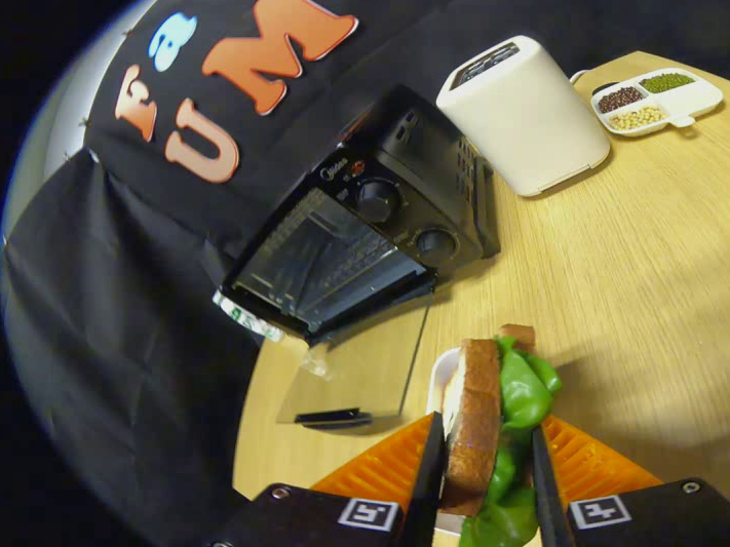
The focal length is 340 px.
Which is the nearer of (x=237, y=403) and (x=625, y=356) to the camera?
(x=625, y=356)

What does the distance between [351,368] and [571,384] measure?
0.952 ft

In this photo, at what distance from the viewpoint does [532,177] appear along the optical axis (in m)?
0.275

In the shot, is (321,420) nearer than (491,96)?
No

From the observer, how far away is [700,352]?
113mm

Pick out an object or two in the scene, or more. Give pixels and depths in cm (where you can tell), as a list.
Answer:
- white divided dish [657, 101]: 20.1 cm
- wooden table [719, 288]: 11.8 cm
- black toaster oven [370, 227]
- dark handle [334, 419]: 32.1 cm
- tall white boxy appliance [524, 114]: 23.1 cm
- sandwich [477, 391]

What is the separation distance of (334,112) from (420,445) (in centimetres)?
73.9

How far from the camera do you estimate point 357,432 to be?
0.337 meters

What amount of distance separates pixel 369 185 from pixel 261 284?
27.1 centimetres

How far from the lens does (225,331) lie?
1137 mm

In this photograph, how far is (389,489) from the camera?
8.3 centimetres

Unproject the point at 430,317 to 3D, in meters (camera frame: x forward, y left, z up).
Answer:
(0.346, -0.068, -0.053)

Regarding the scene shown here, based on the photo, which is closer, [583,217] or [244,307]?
[583,217]

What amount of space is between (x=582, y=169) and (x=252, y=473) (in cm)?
82.0

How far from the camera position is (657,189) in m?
0.190

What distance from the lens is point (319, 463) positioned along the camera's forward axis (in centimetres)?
36.6

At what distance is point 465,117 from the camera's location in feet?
0.832

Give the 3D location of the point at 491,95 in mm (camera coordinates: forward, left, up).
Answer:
(228, -90, 171)
